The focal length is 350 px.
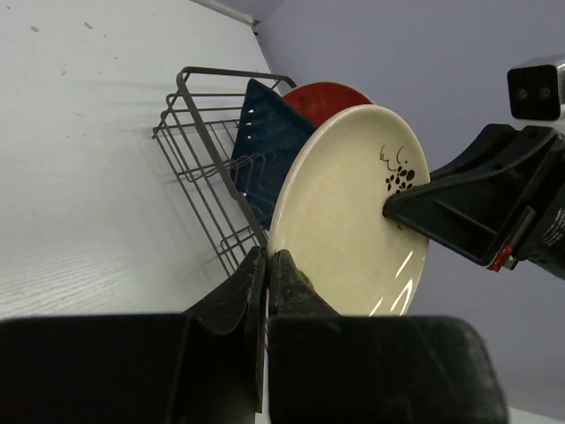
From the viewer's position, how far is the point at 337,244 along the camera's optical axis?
0.199 metres

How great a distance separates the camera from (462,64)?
2.035ft

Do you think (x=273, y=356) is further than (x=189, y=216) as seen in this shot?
No

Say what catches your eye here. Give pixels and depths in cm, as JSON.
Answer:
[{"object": "red plate", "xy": [331, 93], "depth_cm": 48.6}, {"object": "dark blue leaf-shaped plate", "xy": [266, 150], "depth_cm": 46.5}, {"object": "gold plate", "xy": [349, 213], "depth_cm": 20.2}]

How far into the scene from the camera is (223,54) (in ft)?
2.069

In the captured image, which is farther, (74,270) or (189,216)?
(189,216)

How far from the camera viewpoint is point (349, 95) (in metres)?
0.476

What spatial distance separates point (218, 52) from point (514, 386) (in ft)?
2.785

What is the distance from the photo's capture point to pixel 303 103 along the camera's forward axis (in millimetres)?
506

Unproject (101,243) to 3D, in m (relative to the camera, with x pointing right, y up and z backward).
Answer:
(-0.179, -0.026, -0.335)

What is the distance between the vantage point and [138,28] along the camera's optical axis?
483 millimetres

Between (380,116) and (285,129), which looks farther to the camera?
(285,129)

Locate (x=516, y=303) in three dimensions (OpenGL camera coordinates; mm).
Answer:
(433, -161, -639)

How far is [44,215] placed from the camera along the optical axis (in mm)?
305

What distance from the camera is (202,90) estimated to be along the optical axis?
0.543 metres

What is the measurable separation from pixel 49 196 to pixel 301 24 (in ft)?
2.162

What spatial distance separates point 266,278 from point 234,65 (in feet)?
2.003

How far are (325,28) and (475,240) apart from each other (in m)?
0.655
